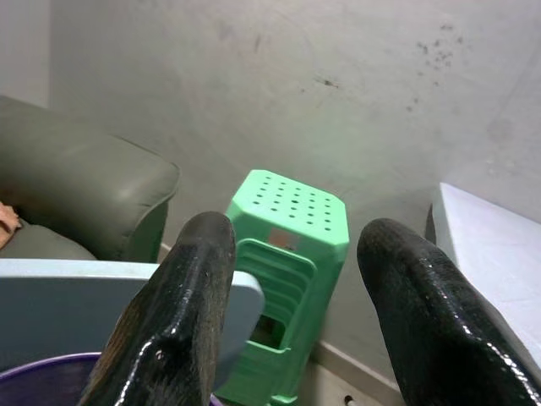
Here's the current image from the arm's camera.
What's the camera depth reading for the spot at pixel (303, 273) (centimeters)? A rough figure will do. -> ~71 cm
I'd like the distance from the camera to the spot at pixel (295, 59). In centimeters, please. A rough figure will do. -> ~90 cm
Is the spot at pixel (86, 354) nearer the camera than the spot at pixel (317, 370), or is it the reverse? -> the spot at pixel (86, 354)
